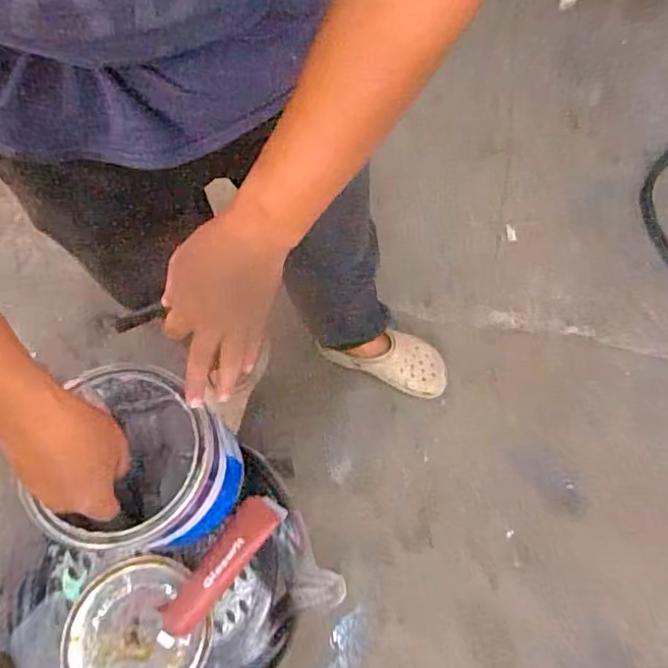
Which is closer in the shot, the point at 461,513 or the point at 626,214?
the point at 461,513

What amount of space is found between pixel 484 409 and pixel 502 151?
720 millimetres

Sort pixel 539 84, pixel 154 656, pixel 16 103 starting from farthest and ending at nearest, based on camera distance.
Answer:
pixel 539 84 > pixel 154 656 > pixel 16 103

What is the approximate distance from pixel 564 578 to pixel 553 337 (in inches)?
20.18

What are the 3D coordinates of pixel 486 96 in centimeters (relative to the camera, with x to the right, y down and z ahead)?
(42.2, -65.4, 152.6)

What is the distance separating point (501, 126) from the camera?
1528mm

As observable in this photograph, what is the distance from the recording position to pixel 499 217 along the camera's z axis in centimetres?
144.2

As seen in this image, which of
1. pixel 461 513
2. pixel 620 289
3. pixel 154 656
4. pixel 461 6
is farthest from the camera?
pixel 620 289

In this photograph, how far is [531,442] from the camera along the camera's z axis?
1.252 meters

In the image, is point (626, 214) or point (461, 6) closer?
point (461, 6)

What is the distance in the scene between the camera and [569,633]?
3.598ft

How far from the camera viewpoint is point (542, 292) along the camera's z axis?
4.444 feet

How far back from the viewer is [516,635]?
1.092m

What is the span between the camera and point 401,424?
1.251 m

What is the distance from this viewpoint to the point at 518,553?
3.768 feet

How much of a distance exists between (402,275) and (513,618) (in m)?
0.748

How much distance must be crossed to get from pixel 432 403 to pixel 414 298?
0.250 metres

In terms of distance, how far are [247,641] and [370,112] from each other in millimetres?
589

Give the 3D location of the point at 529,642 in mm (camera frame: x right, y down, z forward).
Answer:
(369, 571, 1086)

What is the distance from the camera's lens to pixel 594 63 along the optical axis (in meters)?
1.611

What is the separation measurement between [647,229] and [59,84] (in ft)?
4.641

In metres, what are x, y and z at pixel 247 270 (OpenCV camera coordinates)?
(-0.067, -0.053, 0.471)

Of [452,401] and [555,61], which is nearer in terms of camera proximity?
[452,401]
